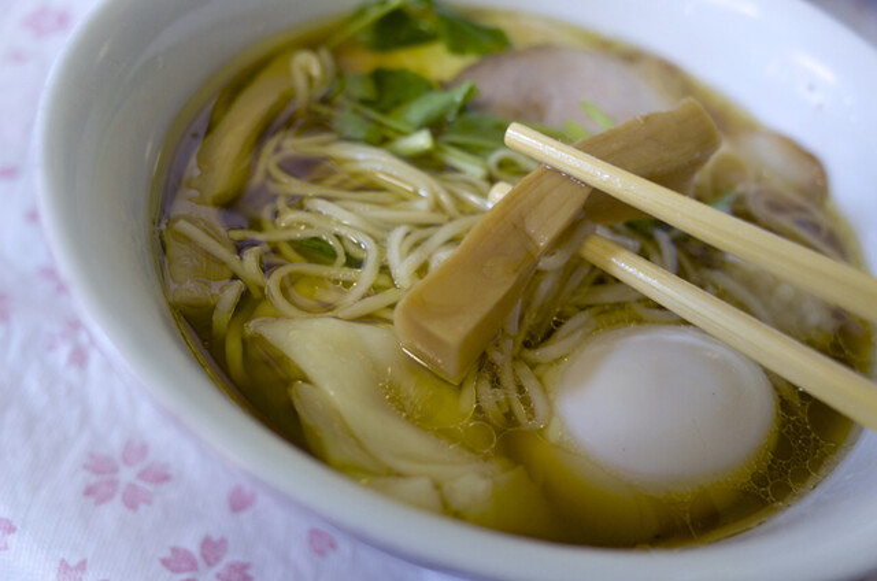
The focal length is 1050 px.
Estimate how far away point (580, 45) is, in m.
0.342
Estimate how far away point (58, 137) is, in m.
0.224
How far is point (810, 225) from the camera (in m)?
0.299
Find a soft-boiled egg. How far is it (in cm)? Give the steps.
Location: (665, 407)
Opposite edges: (555, 391), (774, 418)
Span in pixels = sqrt((774 - 555)^2 + (418 - 391)^2) = 221 px
Real span: about 5.0 cm
Distance = focal length * real span / span in pixels = 1050 * 5.0 / 221 = 23.8 cm
